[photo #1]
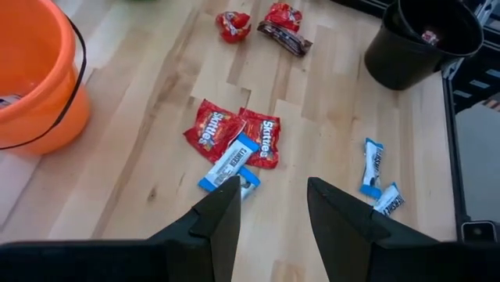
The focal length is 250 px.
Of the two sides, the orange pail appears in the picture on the left.
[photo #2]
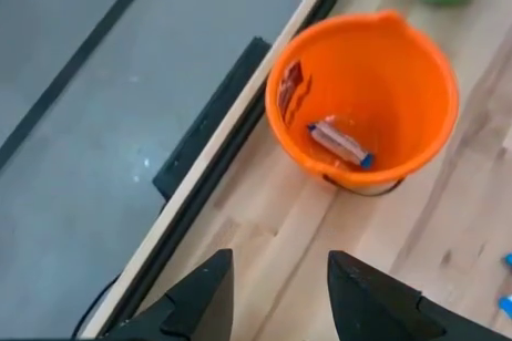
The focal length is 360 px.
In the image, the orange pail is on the right.
